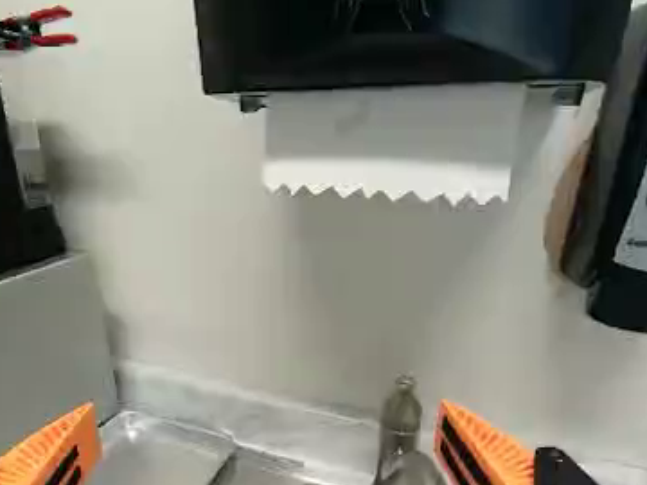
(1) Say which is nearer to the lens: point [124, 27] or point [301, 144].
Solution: point [301, 144]
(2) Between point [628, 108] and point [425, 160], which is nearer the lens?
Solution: point [425, 160]
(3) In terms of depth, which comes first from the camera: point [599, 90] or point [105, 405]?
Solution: point [599, 90]
